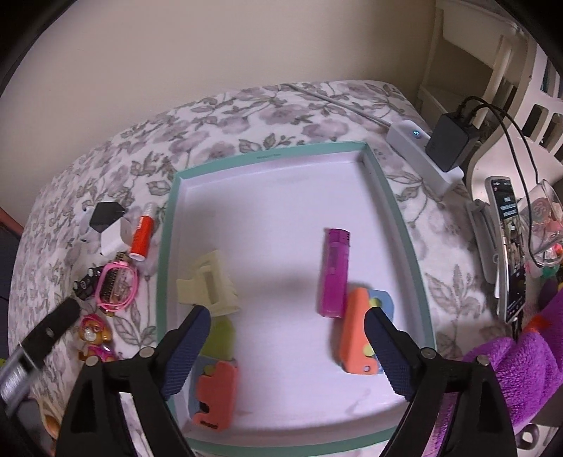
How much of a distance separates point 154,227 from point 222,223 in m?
0.100

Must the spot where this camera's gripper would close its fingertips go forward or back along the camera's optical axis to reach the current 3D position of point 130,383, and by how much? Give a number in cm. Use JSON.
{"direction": "back", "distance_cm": 8.2}

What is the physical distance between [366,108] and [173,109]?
0.398 m

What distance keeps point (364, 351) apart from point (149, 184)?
0.342 m

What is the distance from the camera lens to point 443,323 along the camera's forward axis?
6.35 inches

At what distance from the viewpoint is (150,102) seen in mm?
340

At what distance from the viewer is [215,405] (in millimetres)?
136

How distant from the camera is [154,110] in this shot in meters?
0.361

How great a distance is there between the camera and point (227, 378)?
0.147 meters

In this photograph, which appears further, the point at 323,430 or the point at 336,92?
the point at 336,92

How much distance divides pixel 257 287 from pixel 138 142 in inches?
15.65

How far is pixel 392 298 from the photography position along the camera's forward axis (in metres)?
0.177

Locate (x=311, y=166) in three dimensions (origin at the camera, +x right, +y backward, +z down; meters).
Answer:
(0.030, -0.243, -0.096)

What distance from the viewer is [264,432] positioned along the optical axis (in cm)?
13.9

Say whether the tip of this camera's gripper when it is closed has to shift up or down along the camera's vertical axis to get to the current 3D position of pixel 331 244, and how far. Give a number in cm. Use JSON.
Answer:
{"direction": "up", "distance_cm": 3.9}

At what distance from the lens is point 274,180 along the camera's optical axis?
239 mm

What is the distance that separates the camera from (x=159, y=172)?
277mm

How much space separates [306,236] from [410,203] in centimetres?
12.9

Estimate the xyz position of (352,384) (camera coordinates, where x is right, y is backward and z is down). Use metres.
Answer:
(0.056, -0.152, 0.116)

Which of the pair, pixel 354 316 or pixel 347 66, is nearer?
pixel 354 316

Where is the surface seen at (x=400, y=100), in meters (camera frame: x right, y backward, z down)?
(0.223, -0.305, -0.289)

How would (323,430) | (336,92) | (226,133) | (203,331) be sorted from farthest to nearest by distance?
(336,92) → (226,133) → (323,430) → (203,331)

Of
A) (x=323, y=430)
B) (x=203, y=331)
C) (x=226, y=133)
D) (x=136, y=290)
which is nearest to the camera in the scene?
(x=203, y=331)

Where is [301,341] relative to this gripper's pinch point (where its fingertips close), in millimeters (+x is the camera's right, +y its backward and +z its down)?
(12, -42, 43)

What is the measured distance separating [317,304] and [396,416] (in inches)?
5.35

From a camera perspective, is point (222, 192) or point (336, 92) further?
point (336, 92)

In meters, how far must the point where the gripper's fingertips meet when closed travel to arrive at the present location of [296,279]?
0.065
